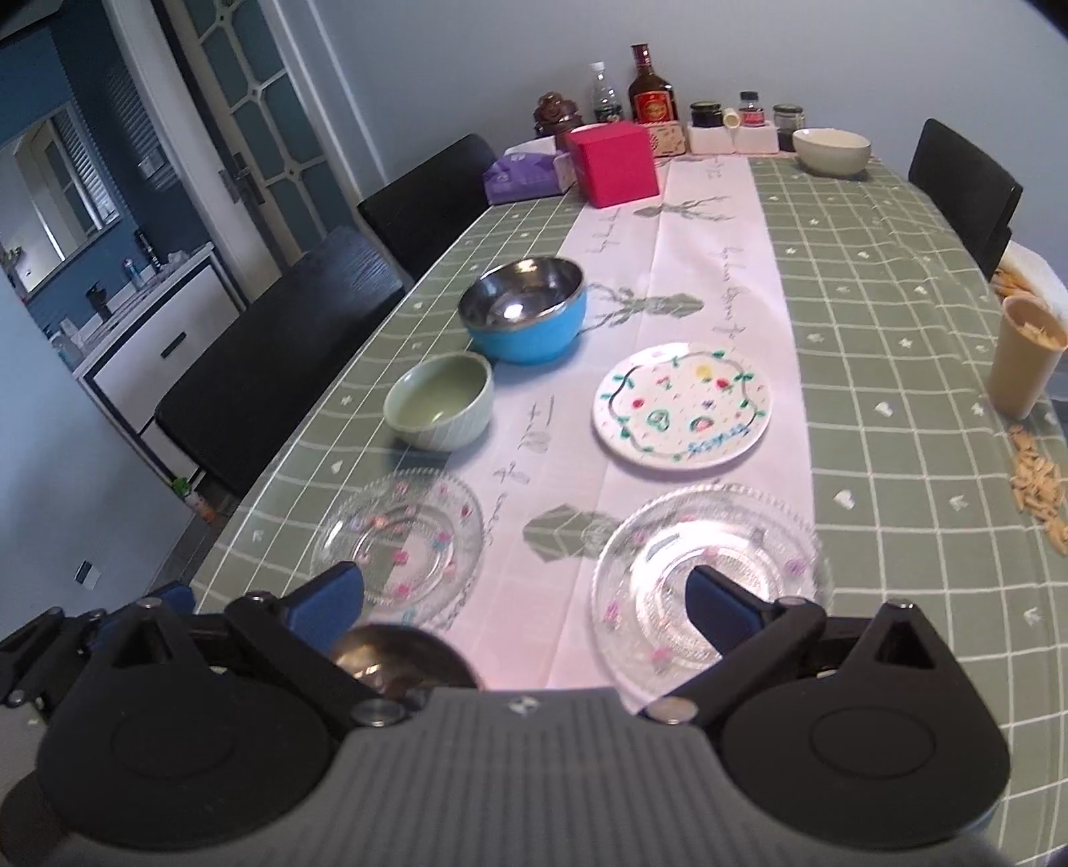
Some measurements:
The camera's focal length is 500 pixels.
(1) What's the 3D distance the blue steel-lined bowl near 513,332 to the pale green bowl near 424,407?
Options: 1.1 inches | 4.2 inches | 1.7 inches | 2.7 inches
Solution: 4.2 inches
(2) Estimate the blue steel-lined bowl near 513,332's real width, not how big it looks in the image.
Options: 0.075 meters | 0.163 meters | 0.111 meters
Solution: 0.111 meters
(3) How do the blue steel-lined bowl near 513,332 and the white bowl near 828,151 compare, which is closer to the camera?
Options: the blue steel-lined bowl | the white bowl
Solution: the blue steel-lined bowl
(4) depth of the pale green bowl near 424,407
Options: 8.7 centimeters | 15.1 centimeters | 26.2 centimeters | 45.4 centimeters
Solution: 45.4 centimeters
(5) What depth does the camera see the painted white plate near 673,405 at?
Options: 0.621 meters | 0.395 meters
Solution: 0.395 meters
